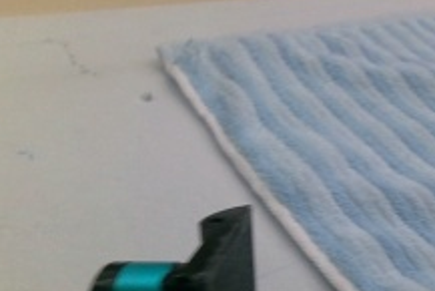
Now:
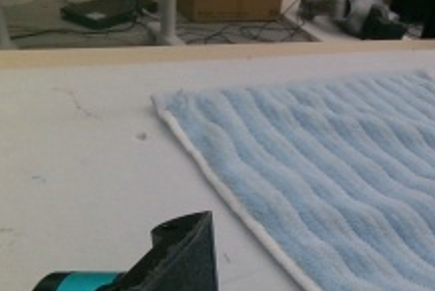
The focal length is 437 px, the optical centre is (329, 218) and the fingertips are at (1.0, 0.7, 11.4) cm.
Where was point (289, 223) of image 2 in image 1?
[321, 207]
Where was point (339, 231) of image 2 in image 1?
[381, 216]
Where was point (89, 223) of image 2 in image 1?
[84, 211]
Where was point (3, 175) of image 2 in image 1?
out of view
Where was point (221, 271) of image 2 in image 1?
[258, 265]
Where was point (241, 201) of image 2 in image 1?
[263, 179]
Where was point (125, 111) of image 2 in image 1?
[127, 66]
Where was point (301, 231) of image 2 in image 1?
[335, 216]
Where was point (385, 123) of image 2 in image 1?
[432, 75]
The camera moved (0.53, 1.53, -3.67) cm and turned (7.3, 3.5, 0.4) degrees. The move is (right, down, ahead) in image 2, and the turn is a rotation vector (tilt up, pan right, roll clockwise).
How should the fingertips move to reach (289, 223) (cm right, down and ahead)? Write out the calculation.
Same point in image 1: (321, 207)
Lens distortion: small
With the camera's turn undone = (321, 207) rotated by (-7.3, -3.5, -0.4) degrees = (294, 263)
Disparity in y = 263 - 223 = 40 px
Pixels from centre = 263 - 218 = 45 px
Depth = (focal length · move down - pixels from centre · move ahead) / disparity = (437 · 1.53 - 45 · (-3.67)) / 40 = (668.61 - (-165.15)) / 40 = 833.76 / 40 = 20.8 cm
Right of the camera = (x - centre x) · depth / focal length = (289 - 329) · 20.8 / 437 = -1.9 cm
Down from the camera = (y - centre y) · depth / focal length = (223 - 218) · 20.8 / 437 = 0.2 cm
From the fingertips = (right, down, depth) - fingertips = (-1.9, 0.2, 20.8) - (1.0, 0.7, 11.4) = (-2.9, -0.5, 9.4) cm
Between the fingers? no
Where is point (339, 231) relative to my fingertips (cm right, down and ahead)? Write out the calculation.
Same point in image 1: (381, 216)
Lens distortion: small
With the camera's turn undone = (381, 216) rotated by (-7.3, -3.5, -0.4) degrees = (355, 272)
Disparity in y = 272 - 231 = 41 px
Pixels from centre = 272 - 218 = 54 px
Depth = (focal length · move down - pixels from centre · move ahead) / disparity = (437 · 1.53 - 54 · (-3.67)) / 41 = (668.61 - (-198.18)) / 41 = 866.79 / 41 = 21.1 cm
Right of the camera = (x - centre x) · depth / focal length = (339 - 329) · 21.1 / 437 = 0.5 cm
Down from the camera = (y - centre y) · depth / focal length = (231 - 218) · 21.1 / 437 = 0.6 cm
From the fingertips = (right, down, depth) - fingertips = (0.5, 0.6, 21.1) - (1.0, 0.7, 11.4) = (-0.5, -0.1, 9.7) cm
Between the fingers? no
